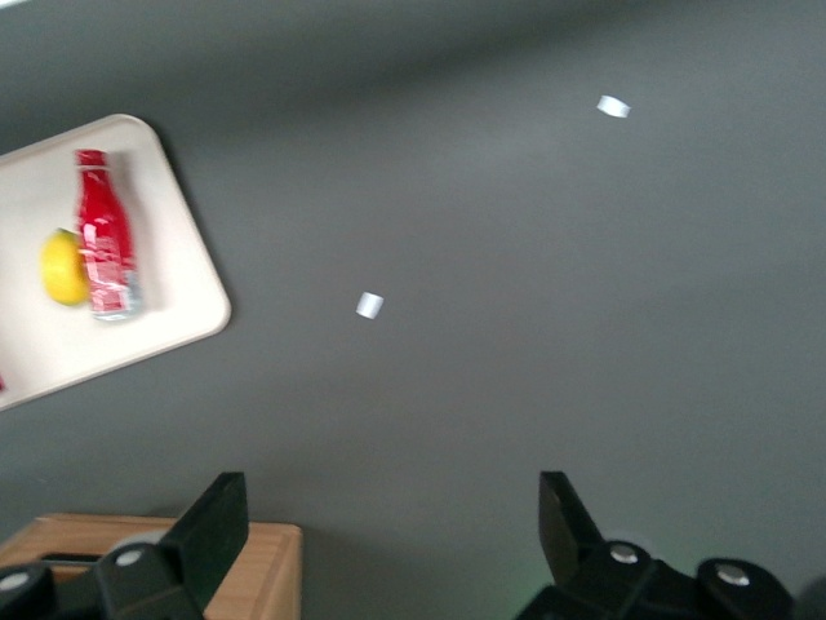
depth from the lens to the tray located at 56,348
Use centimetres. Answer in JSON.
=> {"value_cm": 59.7}
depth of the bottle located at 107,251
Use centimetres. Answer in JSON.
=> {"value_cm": 54.5}
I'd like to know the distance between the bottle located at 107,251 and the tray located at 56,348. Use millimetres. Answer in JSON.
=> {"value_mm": 156}
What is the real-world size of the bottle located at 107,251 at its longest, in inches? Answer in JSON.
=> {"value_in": 7.4}
